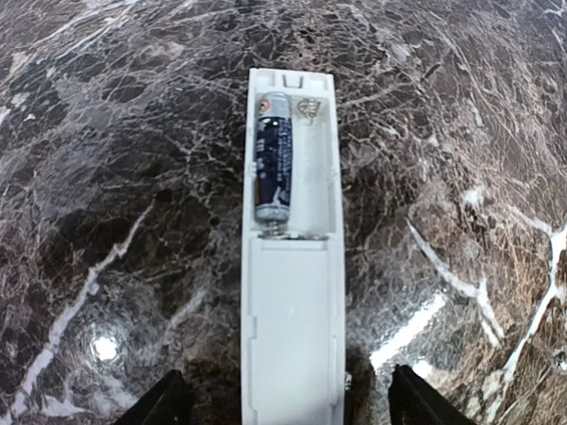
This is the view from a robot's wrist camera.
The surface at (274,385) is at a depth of 7.8 cm.
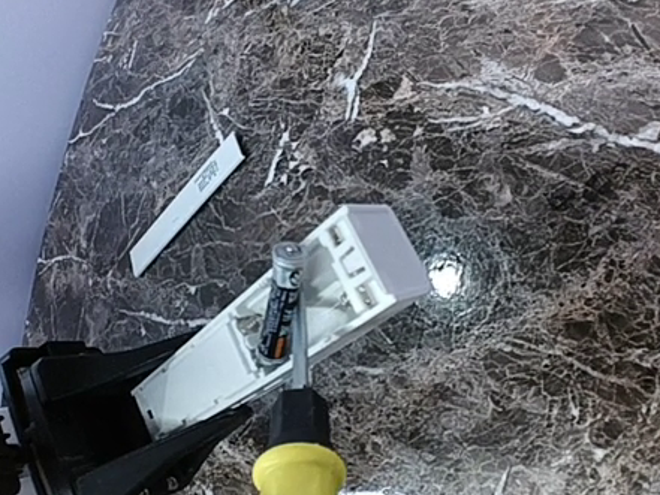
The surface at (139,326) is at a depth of 39.9 cm.
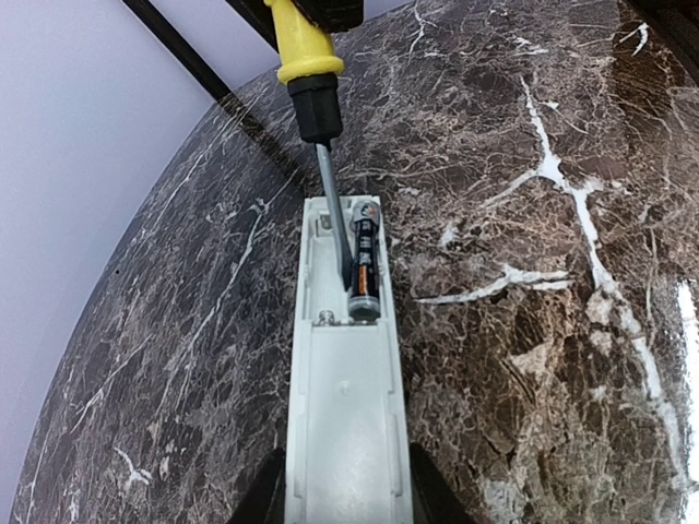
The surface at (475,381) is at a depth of 13.7 cm.
